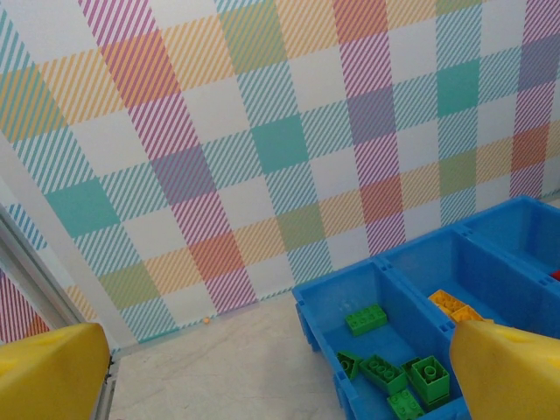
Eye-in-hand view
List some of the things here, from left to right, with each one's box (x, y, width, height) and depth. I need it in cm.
1. blue plastic bin: [293, 198, 267, 222], 49.5 cm
2. green toy brick: [337, 352, 25, 28], 50.9 cm
3. green toy brick: [345, 304, 43, 33], 56.9 cm
4. green toy brick: [360, 355, 47, 41], 45.9 cm
5. green toy brick: [411, 356, 39, 48], 43.0 cm
6. green toy brick: [423, 394, 28, 18], 43.9 cm
7. orange toy brick: [429, 290, 37, 23], 56.7 cm

